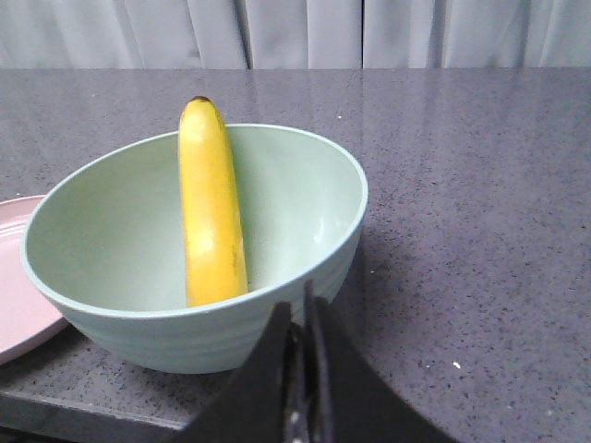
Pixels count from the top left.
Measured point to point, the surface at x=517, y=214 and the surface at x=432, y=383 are 8 in apart.
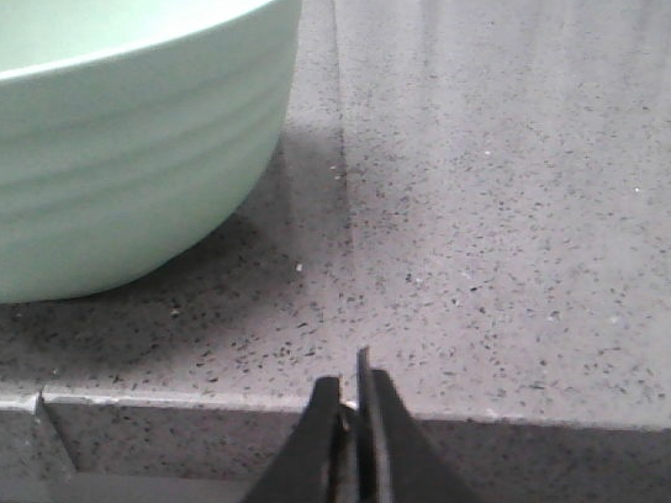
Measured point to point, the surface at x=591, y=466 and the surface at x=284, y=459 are 5 in apart.
